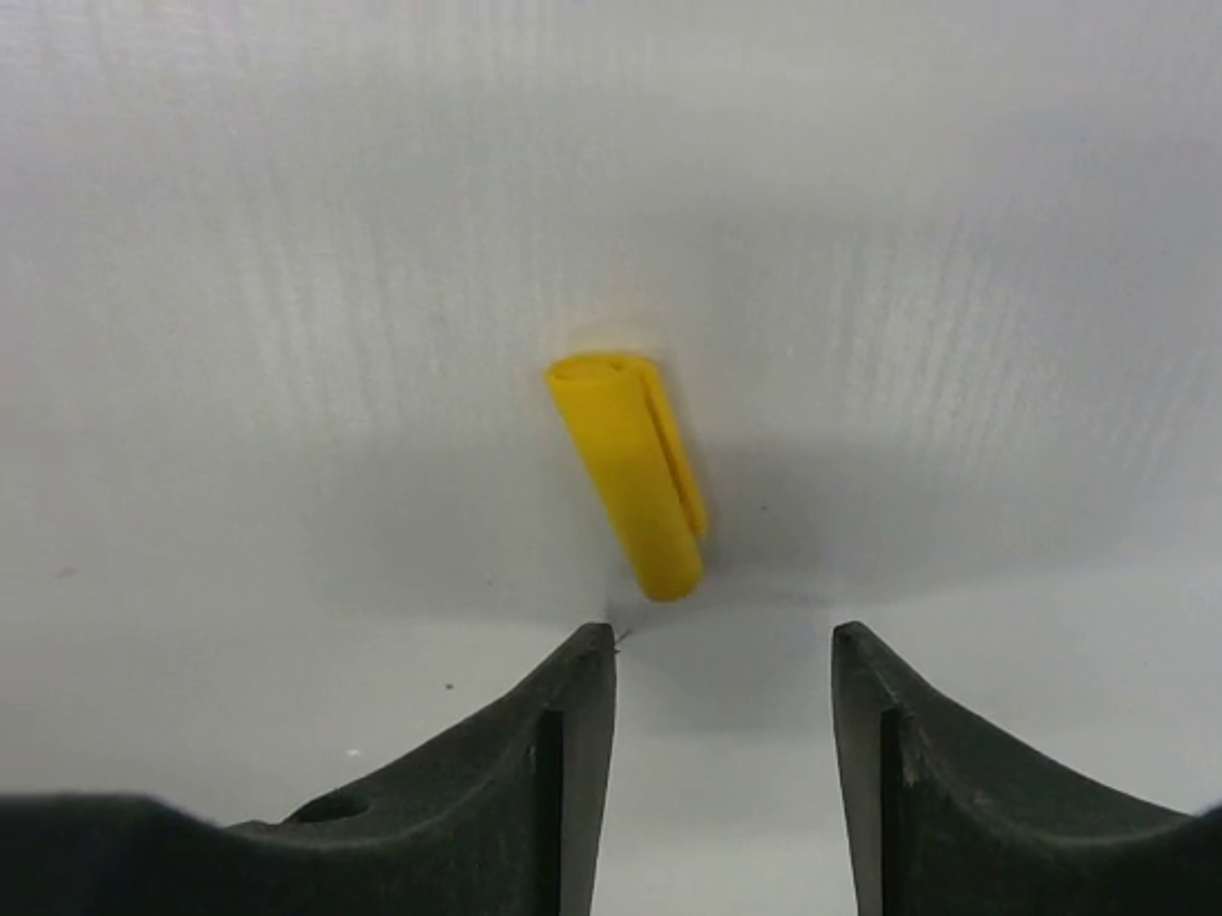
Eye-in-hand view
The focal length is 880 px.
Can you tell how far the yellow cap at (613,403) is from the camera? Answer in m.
Somewhere near 0.121 metres.
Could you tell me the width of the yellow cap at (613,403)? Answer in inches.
Roughly 0.5 inches.
